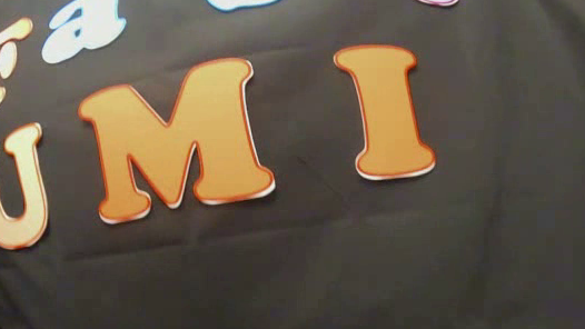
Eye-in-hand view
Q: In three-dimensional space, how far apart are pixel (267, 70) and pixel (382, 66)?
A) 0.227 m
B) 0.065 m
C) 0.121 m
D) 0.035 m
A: A
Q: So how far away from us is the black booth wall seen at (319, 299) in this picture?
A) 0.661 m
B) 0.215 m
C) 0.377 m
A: A
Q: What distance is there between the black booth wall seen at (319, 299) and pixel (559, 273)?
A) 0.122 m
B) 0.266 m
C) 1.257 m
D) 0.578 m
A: D
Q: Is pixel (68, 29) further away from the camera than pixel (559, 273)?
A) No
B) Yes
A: B
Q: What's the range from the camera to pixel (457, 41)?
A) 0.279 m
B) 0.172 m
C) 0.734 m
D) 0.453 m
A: C
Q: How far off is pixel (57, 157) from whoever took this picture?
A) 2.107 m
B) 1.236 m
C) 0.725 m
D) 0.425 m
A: C
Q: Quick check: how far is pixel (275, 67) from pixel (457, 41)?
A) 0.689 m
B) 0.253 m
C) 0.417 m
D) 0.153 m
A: C
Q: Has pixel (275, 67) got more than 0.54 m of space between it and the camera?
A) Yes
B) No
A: A
